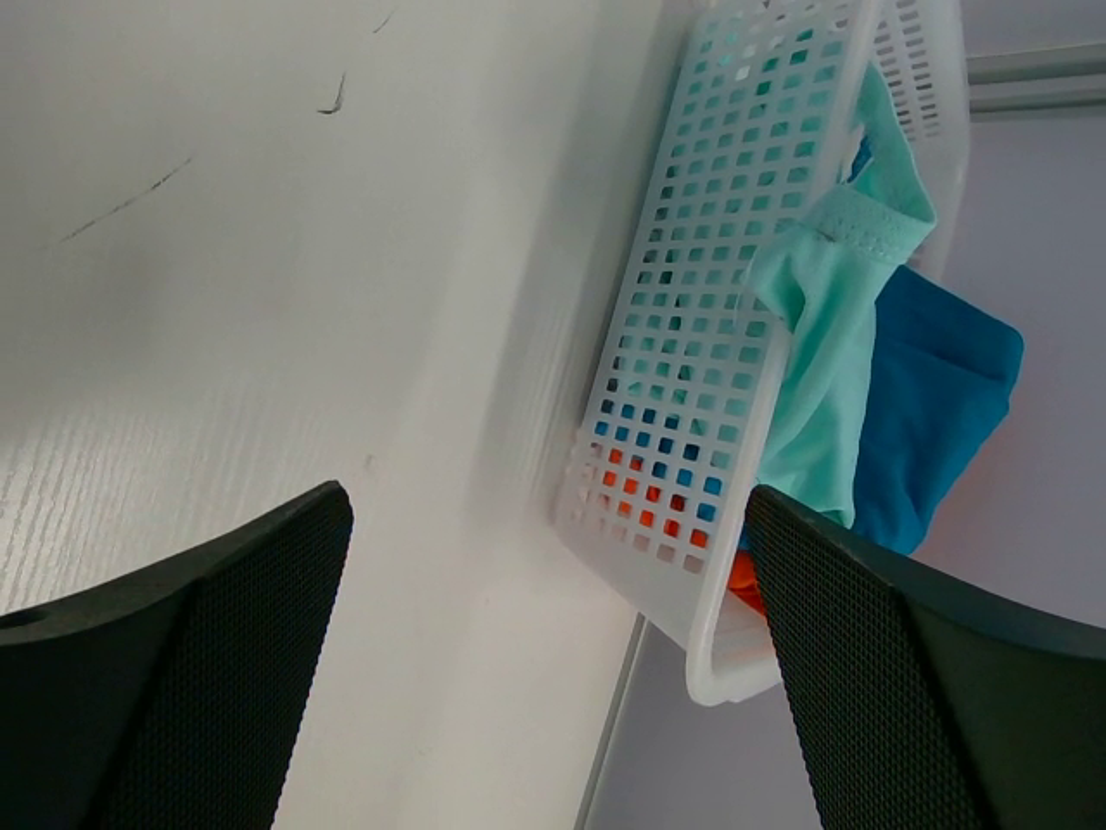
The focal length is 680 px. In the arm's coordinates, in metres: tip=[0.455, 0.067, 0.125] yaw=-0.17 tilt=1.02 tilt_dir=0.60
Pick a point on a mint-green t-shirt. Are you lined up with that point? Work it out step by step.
Mint-green t-shirt: pixel (830, 329)
Spot straight below the gripper: (292, 414)
Error right in the picture ≈ 0.120 m
Error up in the picture ≈ 0.028 m
Picture right, in the arm's axes = (cos(yaw), sin(yaw)) = (cos(-0.17), sin(-0.17)) = (0.986, -0.169)
Picture up, in the arm's axes = (-sin(yaw), cos(yaw)) = (0.169, 0.986)
Move = error right × picture right + error up × picture up = 0.120 × (0.986, -0.169) + 0.028 × (0.169, 0.986) = (0.123, 0.007) m
Goal = tip + move = (0.455, 0.067) + (0.123, 0.007) = (0.578, 0.074) m
Distance to move = √(0.123² + 0.007²) = 0.123 m
Lined up (within 0.02 m)? 0.123 ≥ 0.02, so no
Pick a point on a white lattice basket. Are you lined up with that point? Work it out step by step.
White lattice basket: pixel (692, 312)
Spot straight below the gripper: (292, 414)
Error right in the picture ≈ 0.150 m
Error up in the picture ≈ 0.027 m
Picture right, in the arm's axes = (cos(yaw), sin(yaw)) = (cos(-0.17), sin(-0.17)) = (0.986, -0.169)
Picture up, in the arm's axes = (-sin(yaw), cos(yaw)) = (0.169, 0.986)
Move = error right × picture right + error up × picture up = 0.150 × (0.986, -0.169) + 0.027 × (0.169, 0.986) = (0.152, 0.001) m
Goal = tip + move = (0.455, 0.067) + (0.152, 0.001) = (0.607, 0.068) m
Distance to move = √(0.152² + 0.001²) = 0.152 m
Lined up (within 0.02 m)? 0.152 ≥ 0.02, so no
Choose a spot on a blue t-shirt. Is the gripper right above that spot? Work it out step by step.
Blue t-shirt: pixel (934, 415)
Spot straight below the gripper: (292, 414)
Error right in the picture ≈ 0.315 m
Error up in the picture ≈ -0.037 m
Picture right, in the arm's axes = (cos(yaw), sin(yaw)) = (cos(-0.17), sin(-0.17)) = (0.986, -0.169)
Picture up, in the arm's axes = (-sin(yaw), cos(yaw)) = (0.169, 0.986)
Move = error right × picture right + error up × picture up = 0.315 × (0.986, -0.169) + (-0.037) × (0.169, 0.986) = (0.304, -0.090) m
Goal = tip + move = (0.455, 0.067) + (0.304, -0.090) = (0.759, -0.023) m
Distance to move = √(0.304² + (-0.090)²) = 0.317 m
Lined up (within 0.02 m)? 0.317 ≥ 0.02, so no
